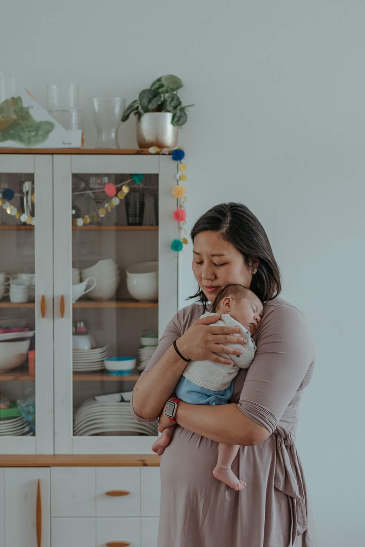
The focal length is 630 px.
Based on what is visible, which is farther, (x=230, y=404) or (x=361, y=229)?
(x=361, y=229)

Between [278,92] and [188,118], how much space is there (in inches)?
14.4

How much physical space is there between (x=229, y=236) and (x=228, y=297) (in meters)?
0.14

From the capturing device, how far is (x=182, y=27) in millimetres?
2508

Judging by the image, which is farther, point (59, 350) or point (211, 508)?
point (59, 350)

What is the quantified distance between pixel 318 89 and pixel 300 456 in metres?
1.44

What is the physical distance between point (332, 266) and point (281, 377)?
4.20 feet

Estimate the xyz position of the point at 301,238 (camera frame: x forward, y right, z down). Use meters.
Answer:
(2.50, 0.47, -0.14)

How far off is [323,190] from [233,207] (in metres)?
1.13

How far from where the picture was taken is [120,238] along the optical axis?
7.53ft

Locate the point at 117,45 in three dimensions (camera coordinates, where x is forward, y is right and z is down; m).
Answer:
(2.52, -0.26, -0.89)

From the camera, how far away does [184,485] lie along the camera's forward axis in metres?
1.38

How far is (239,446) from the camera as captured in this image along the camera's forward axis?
1.34 meters

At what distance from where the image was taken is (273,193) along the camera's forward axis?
8.22 ft

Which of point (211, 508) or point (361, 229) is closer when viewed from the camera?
point (211, 508)

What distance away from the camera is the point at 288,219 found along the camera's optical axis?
250 cm

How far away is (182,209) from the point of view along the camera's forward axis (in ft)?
7.35

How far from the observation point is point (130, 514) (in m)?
2.22

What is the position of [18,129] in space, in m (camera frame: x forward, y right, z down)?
(2.27, -0.58, -0.51)

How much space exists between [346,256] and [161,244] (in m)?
0.76

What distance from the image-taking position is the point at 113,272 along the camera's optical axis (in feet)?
7.57
